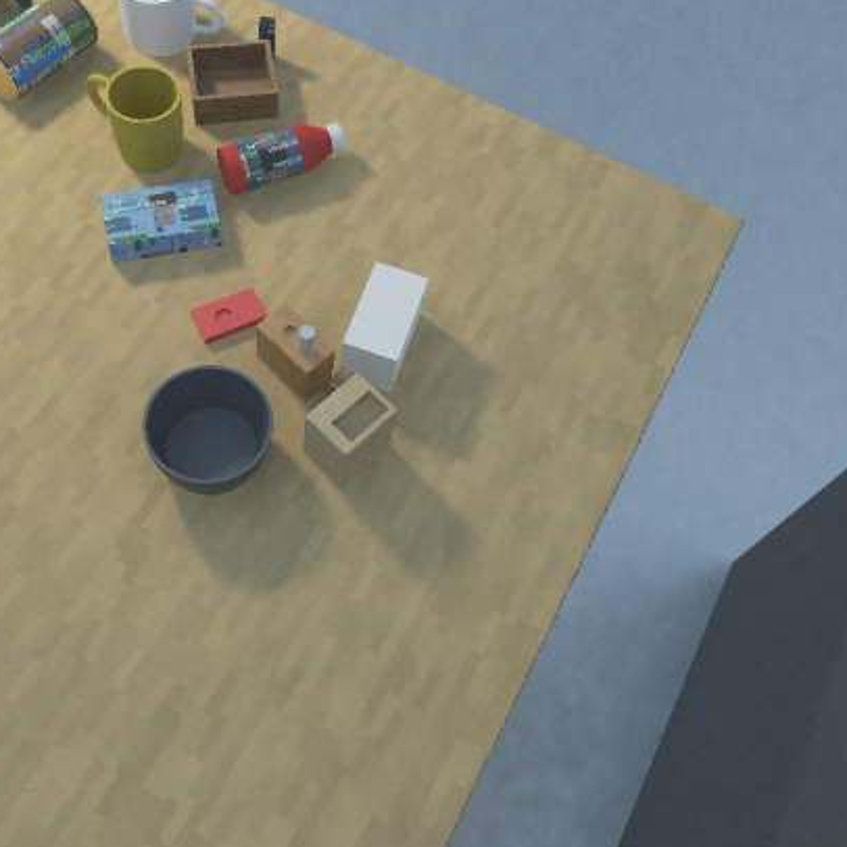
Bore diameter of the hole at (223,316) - 1.8 centimeters
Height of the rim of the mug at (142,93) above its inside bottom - 8.3 centimeters
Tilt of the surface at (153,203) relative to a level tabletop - 0°
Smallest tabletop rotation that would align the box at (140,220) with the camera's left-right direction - 15°
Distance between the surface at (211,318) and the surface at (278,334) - 9.1 centimeters
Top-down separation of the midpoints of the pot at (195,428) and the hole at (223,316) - 13.5 centimeters
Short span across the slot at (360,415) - 2.5 centimeters
